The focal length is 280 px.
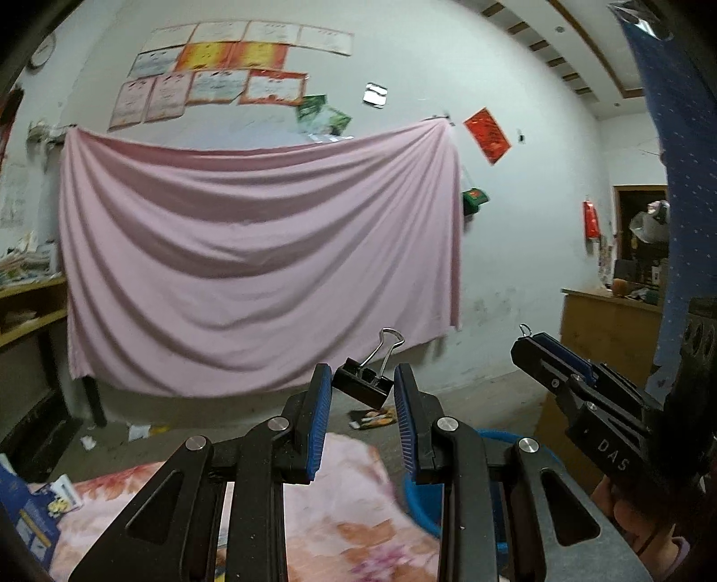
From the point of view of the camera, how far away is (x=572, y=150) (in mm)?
1778

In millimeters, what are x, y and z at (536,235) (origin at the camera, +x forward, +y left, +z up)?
(1605, -1240, 466)

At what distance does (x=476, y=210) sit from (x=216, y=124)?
4.238ft

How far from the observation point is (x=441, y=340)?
1406 millimetres

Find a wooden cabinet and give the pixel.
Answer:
(601, 331)

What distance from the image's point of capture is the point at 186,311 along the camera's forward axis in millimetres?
861

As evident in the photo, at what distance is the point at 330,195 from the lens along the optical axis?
40.69 inches

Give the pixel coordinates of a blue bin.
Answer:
(424, 497)

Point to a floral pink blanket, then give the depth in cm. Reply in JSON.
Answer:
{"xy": [353, 514], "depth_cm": 23.0}

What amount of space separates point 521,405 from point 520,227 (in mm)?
1109

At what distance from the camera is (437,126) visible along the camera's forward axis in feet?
3.830

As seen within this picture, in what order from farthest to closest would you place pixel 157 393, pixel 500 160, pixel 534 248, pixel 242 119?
pixel 534 248, pixel 500 160, pixel 242 119, pixel 157 393

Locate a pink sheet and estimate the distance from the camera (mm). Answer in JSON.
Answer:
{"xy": [251, 250], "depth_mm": 941}

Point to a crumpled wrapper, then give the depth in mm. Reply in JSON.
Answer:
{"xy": [374, 418], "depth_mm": 1230}

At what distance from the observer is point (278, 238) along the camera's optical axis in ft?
3.205

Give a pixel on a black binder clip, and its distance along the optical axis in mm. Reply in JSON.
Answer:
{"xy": [365, 381], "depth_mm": 121}

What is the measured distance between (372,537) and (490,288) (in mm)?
1523

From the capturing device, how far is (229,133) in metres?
0.869

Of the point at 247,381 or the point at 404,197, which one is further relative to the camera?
the point at 404,197

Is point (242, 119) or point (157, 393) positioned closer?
point (157, 393)

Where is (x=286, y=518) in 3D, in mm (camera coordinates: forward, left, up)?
(223, 80, -236)

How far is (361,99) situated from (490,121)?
90.9 cm

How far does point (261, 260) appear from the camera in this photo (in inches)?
38.04
